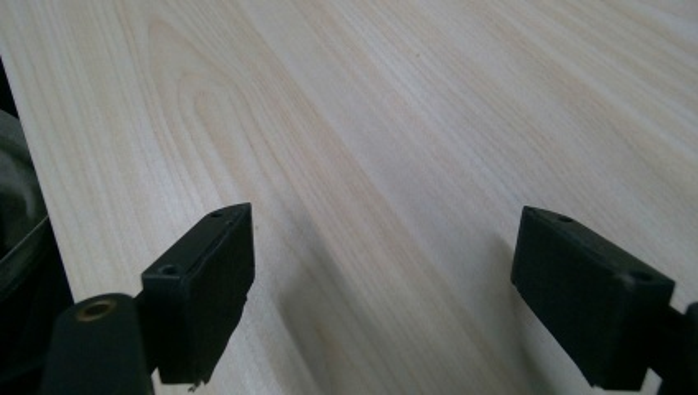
the spot at pixel (669, 63) range from camera (centimeters) ... 12.1
the spot at pixel (409, 374) vs the spot at pixel (32, 272) closest ... spot at pixel (409, 374)
nearer the camera, the spot at pixel (232, 74) or the spot at pixel (183, 310) ... spot at pixel (183, 310)
viewer distance to the spot at pixel (183, 28) (centimeters) ... 15.9
the spot at pixel (213, 68) observed depth (centimeters) ... 14.9
the spot at pixel (213, 68)–the spot at pixel (669, 63) distance (centimeters) ... 16.8
